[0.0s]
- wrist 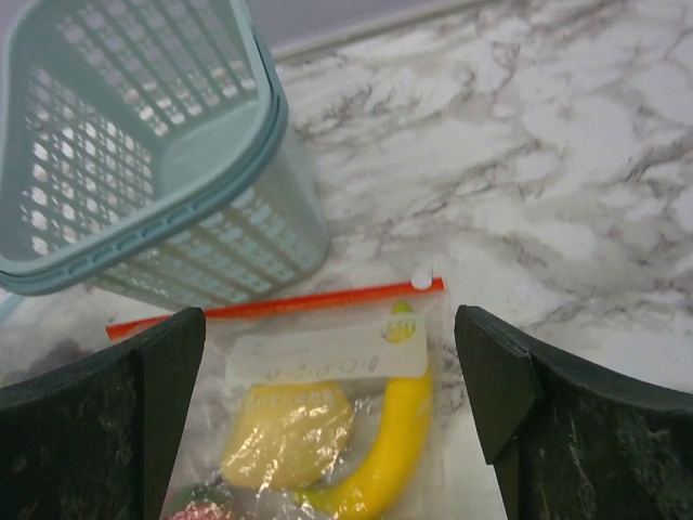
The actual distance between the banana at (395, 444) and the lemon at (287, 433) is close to 6.7 cm.
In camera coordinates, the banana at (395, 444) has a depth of 26.2 cm.
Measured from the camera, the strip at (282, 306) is 34.4 cm away.
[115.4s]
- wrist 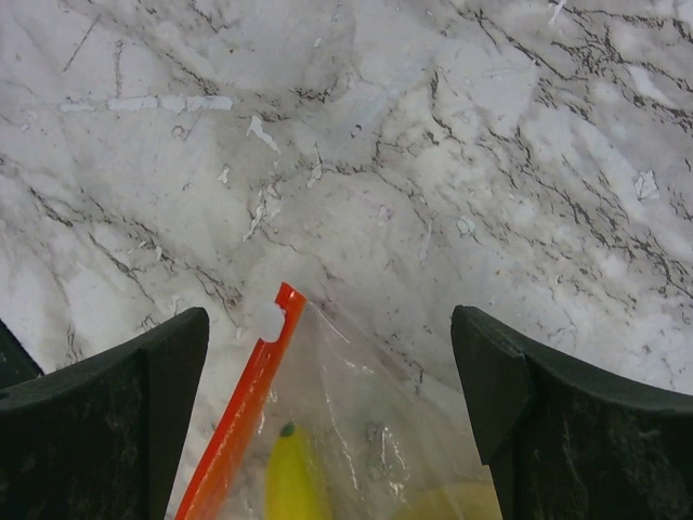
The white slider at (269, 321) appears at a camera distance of 17.9 cm.
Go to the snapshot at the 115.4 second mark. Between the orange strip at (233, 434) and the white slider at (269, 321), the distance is 5.3 cm.
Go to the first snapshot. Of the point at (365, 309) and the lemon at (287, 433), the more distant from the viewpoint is the point at (365, 309).
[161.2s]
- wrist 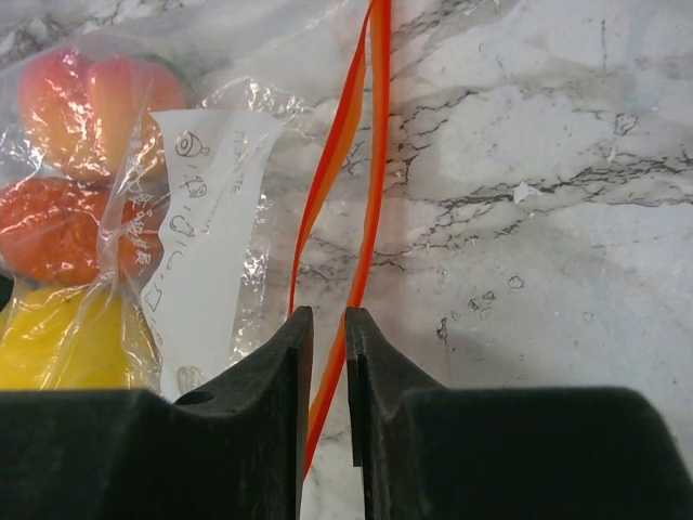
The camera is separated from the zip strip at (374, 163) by 20.5 cm.
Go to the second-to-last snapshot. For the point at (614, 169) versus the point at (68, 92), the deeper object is the point at (68, 92).
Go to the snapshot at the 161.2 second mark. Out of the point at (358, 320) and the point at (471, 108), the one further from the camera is the point at (471, 108).
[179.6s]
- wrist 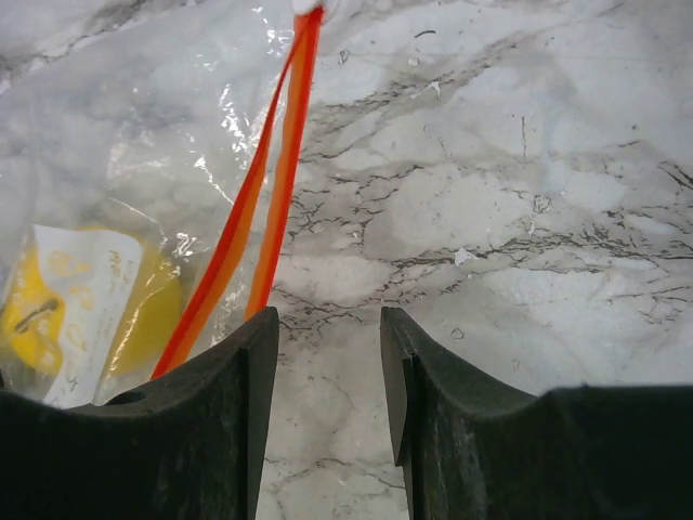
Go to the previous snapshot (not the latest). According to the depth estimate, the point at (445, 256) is 18.6 cm from the camera.
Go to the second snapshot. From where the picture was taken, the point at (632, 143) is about 16.0 cm away.
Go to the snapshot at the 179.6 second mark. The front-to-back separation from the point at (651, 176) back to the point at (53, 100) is 13.7 cm.
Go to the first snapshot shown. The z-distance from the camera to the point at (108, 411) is 8.8 cm.
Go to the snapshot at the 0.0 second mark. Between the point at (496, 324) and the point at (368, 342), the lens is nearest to the point at (496, 324).
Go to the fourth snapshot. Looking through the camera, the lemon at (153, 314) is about 26.3 cm away.
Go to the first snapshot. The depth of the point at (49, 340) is 42.8 cm.
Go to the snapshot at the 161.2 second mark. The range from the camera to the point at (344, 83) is 21.8 cm.
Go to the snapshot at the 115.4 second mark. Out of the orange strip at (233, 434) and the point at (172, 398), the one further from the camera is the orange strip at (233, 434).
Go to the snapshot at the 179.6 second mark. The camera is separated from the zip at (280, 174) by 24.6 cm.
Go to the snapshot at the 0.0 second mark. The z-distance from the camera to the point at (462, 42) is 43.6 cm.
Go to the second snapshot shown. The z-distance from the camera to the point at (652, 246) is 16.3 cm.
